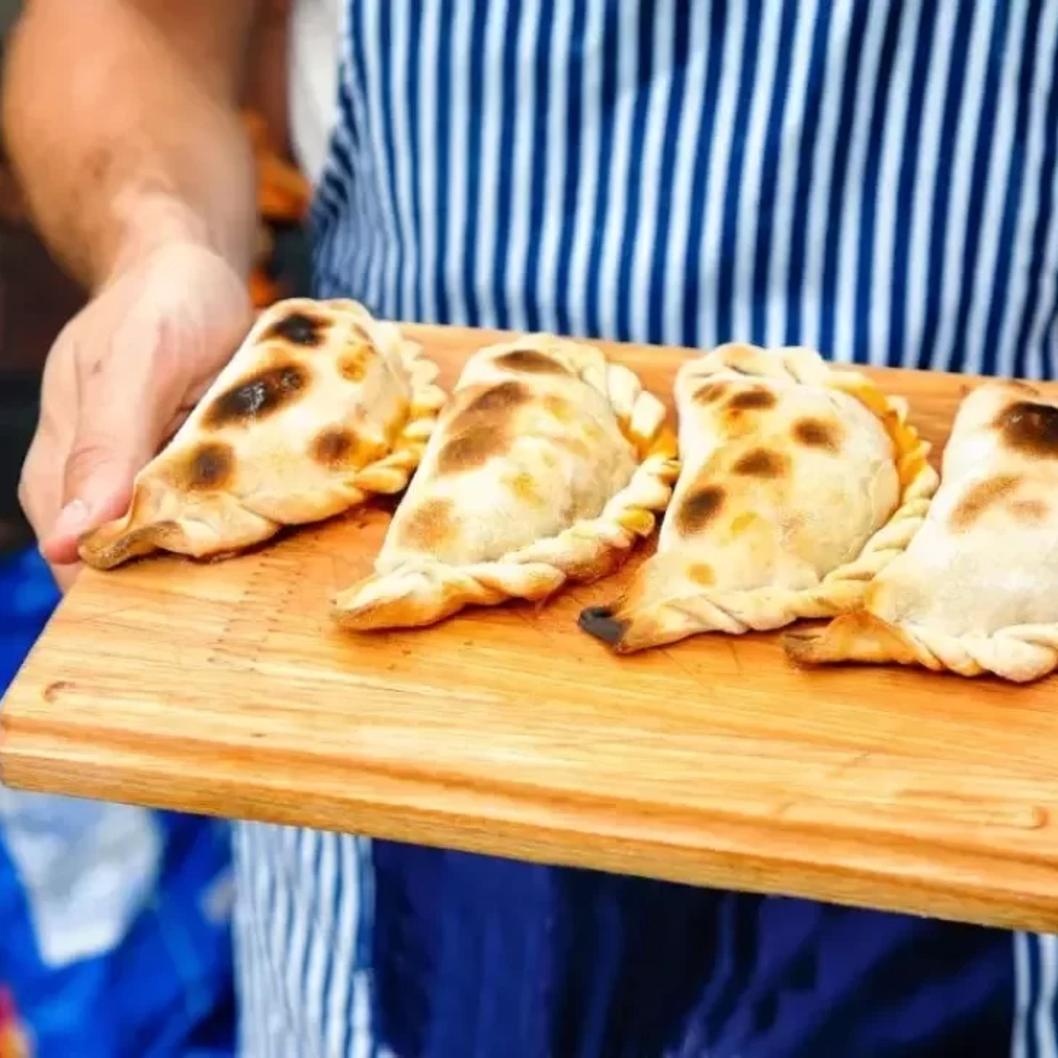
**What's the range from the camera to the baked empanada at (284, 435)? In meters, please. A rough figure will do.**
About 0.62 m.

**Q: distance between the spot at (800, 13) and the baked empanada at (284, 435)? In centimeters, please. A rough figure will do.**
Somewhere around 21 cm.

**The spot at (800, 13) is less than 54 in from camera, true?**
yes

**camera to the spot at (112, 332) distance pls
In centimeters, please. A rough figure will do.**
Maybe 65 cm.

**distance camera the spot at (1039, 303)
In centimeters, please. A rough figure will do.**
I'd say 69 cm.

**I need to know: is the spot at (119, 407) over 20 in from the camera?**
yes

